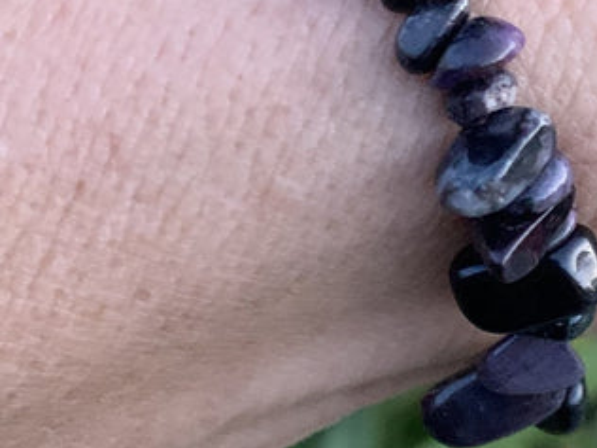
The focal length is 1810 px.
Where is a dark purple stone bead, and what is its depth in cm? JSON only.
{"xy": [480, 411], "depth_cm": 18.6}
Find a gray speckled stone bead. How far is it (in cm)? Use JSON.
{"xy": [495, 161], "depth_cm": 17.3}
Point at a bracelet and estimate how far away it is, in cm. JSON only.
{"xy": [477, 89], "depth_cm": 17.7}
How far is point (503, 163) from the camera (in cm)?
17.3
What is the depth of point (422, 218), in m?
0.19
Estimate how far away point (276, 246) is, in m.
0.18
